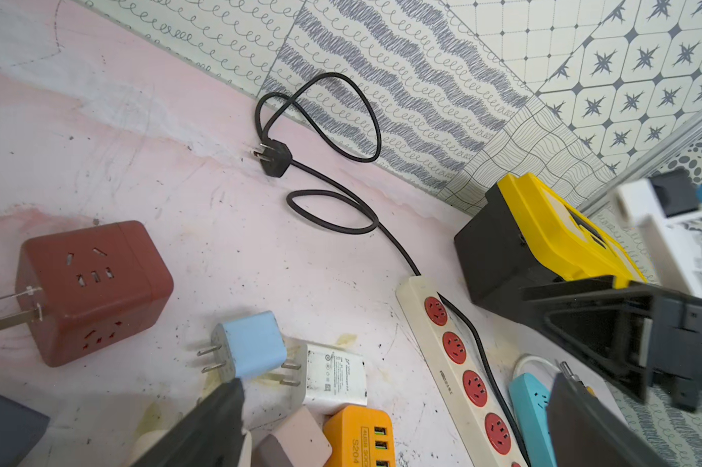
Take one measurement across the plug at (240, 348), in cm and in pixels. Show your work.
Real size ≈ 4.2 cm
Edge pixels: (231, 320), (249, 377)
Size in the image = √((249 - 231)² + (377 - 320)²) = 60 px
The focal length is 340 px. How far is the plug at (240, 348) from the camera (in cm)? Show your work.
Depth = focal length · real size / size in the image = 340 · 4.2 / 60 = 23.8 cm
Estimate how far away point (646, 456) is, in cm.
6.6
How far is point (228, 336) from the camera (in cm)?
25.1
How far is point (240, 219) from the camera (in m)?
0.356
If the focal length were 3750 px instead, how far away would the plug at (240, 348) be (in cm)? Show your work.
Depth = focal length · real size / size in the image = 3750 · 4.2 / 60 = 262.5 cm
